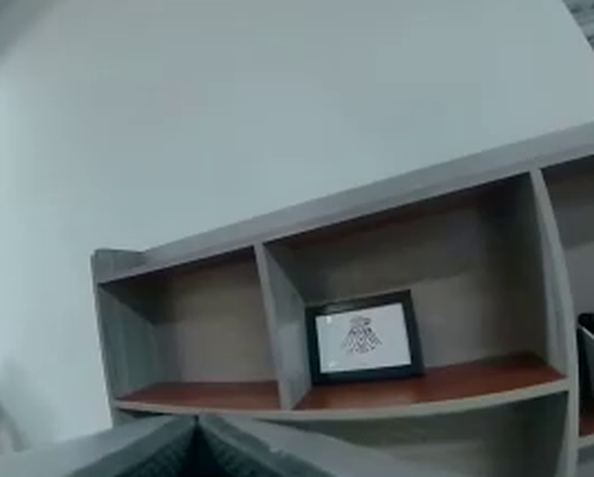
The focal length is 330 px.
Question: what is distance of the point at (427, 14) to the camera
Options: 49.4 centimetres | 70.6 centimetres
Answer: 49.4 centimetres

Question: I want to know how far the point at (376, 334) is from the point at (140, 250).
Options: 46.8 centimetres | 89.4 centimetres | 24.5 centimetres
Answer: 46.8 centimetres

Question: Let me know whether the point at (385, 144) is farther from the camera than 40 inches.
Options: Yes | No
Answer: No

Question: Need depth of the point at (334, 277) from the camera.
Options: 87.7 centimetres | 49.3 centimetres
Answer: 49.3 centimetres

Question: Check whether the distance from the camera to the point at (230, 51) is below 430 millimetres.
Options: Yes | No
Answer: No

